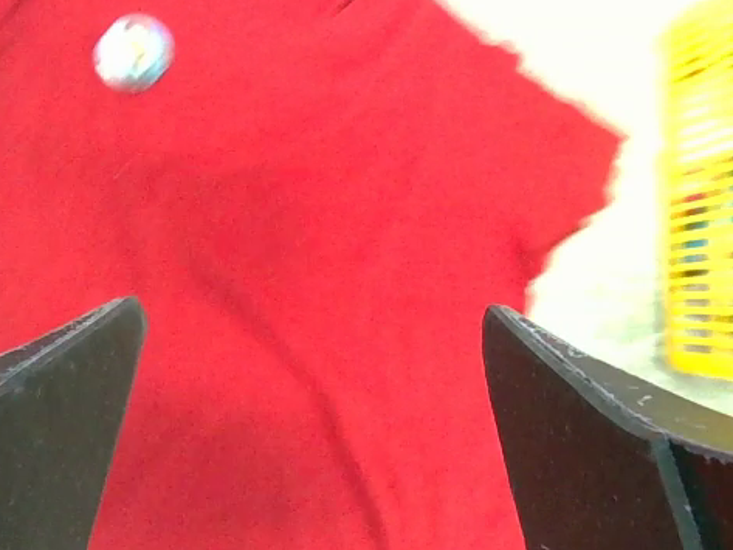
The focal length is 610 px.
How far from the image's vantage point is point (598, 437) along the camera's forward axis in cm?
8.7

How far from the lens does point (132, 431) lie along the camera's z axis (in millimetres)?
372

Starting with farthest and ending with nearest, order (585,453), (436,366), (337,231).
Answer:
(436,366)
(337,231)
(585,453)

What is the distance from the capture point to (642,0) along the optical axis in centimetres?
67.7

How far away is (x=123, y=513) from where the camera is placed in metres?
0.366

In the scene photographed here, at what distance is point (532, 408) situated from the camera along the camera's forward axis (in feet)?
0.381

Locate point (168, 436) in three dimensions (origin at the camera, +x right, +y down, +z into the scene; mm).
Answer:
(-125, 101, 381)

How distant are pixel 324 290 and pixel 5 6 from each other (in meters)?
0.282

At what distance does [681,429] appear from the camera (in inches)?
3.09

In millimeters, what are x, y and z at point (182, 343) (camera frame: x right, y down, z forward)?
(-120, 44, 392)

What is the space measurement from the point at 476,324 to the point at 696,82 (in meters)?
0.354

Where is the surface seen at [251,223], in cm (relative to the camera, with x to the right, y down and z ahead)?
(-8.1, -3.6, 42.5)

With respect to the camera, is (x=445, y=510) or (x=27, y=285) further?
(x=445, y=510)

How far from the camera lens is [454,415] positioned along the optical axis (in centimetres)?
49.2

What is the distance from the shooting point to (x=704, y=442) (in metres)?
0.073

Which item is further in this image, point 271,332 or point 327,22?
point 327,22

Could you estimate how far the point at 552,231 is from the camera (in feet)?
1.833

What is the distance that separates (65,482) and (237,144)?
34.6 cm

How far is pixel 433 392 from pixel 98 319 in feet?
1.266

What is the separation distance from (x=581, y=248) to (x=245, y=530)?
15.34 inches

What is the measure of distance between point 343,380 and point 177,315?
13.0 centimetres

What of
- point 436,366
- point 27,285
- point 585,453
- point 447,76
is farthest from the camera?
point 447,76
